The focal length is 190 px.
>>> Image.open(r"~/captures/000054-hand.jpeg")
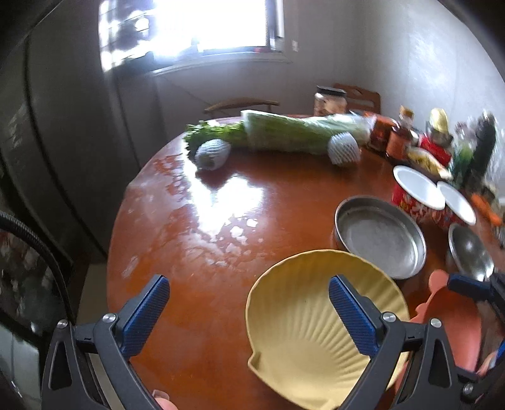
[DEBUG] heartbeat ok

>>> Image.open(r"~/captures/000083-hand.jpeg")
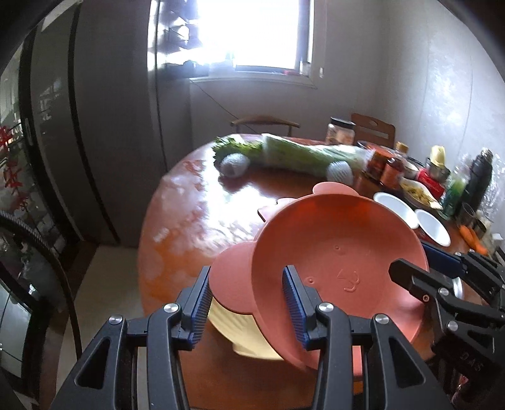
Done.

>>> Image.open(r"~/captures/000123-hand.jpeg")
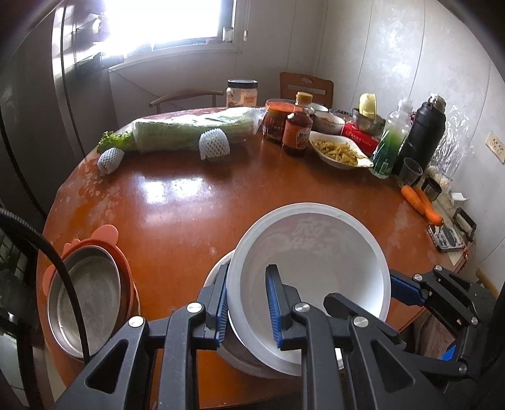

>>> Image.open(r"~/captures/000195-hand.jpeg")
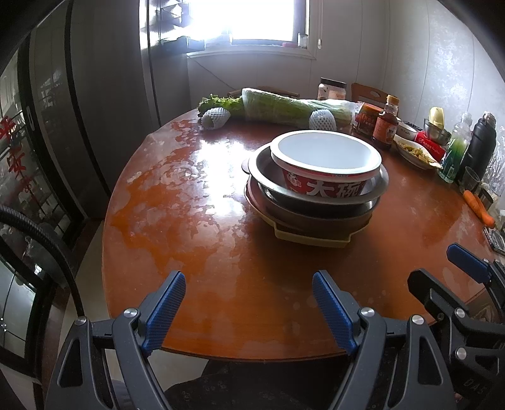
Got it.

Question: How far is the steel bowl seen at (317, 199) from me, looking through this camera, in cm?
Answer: 14.4 centimetres

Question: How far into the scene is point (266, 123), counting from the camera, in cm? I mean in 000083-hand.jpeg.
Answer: 123.3 centimetres

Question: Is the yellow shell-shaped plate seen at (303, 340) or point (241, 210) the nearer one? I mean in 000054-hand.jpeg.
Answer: the yellow shell-shaped plate seen at (303, 340)

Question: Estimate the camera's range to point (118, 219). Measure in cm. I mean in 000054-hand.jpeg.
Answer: 25.6 centimetres

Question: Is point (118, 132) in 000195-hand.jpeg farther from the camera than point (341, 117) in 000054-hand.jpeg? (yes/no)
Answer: yes

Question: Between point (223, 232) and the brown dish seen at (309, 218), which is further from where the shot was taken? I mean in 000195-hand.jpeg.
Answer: point (223, 232)

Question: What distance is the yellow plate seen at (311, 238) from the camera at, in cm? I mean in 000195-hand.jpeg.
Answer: 16.7 centimetres

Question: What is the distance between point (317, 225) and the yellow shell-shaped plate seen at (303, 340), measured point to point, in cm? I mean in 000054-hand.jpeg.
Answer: 14.3 centimetres

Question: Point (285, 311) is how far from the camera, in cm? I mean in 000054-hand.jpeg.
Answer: 15.5 centimetres

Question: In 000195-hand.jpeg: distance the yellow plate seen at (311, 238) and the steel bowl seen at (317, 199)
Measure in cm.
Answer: 4.0 centimetres

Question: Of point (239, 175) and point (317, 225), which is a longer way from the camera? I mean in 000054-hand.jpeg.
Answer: point (239, 175)

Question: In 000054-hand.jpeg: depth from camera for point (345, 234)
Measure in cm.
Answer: 22.3 centimetres

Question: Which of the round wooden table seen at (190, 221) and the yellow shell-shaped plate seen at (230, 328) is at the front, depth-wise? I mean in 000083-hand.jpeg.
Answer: the yellow shell-shaped plate

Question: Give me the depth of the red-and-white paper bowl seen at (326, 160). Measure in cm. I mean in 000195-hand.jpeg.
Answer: 19.9 centimetres

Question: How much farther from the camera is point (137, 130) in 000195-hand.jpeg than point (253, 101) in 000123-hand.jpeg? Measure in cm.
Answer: 22.8 centimetres

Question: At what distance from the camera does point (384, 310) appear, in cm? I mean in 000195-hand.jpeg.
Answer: 14.1 centimetres

